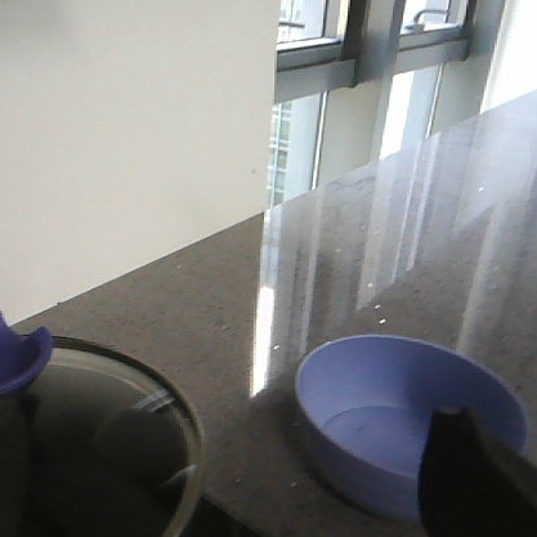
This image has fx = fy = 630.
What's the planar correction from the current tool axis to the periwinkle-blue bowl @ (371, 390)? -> Right 11.3 centimeters, down 18.6 centimeters.
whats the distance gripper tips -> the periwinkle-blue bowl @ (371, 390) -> 39.0 centimeters.
